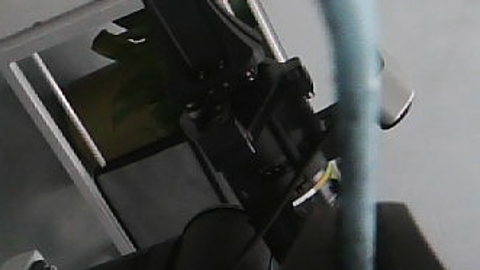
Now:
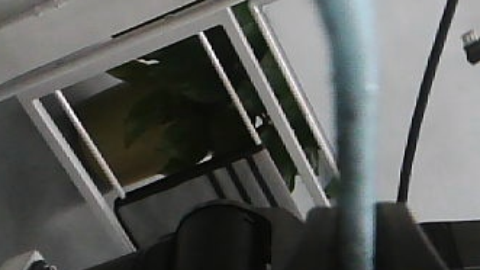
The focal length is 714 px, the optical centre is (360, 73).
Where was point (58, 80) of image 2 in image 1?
[36, 42]
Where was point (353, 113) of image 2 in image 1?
moved
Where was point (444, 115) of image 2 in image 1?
[430, 80]
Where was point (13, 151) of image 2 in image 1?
out of view
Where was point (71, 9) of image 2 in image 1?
out of view
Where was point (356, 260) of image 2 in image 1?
on the gripper
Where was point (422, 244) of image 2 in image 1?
on the gripper
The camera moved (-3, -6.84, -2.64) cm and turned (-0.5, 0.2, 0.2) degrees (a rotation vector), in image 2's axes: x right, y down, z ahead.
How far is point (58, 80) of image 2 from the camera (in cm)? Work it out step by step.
Same point in image 1: (36, 42)
Lens distortion: small
With the camera's turn undone = (36, 42) rotated by (0.5, -0.2, -0.2) degrees = (33, 37)
Disparity in y = 37 - 80 = -43 px
Pixels from centre = 37 - 73 = -36 px
Depth = (focal length * move down - pixels from centre * move ahead) / disparity = (714 * (-6.84) - (-36) * (-2.64)) / (-43) = (-4883.76 - 95.04) / (-43) = -4978.8 / (-43) = 115.8 cm
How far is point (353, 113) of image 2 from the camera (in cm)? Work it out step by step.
Same point in image 1: it moved, so can't triangulate
Estimated depth ≈ 9.3 cm
